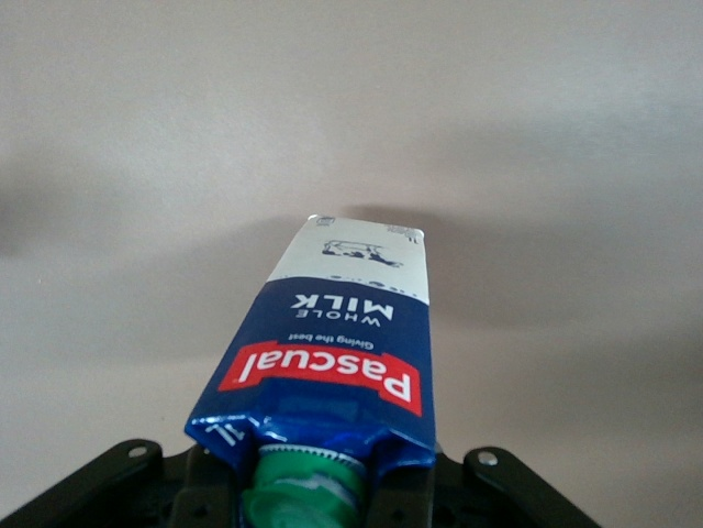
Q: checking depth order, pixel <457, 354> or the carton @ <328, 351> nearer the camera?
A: the carton @ <328, 351>
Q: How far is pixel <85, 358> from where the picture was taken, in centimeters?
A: roughly 37.6 cm
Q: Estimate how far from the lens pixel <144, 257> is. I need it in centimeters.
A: roughly 34.8 cm
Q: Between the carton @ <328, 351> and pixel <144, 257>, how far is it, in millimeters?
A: roughly 281 mm
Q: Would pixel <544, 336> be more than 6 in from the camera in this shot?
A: yes
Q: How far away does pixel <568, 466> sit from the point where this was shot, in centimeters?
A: roughly 38.5 cm
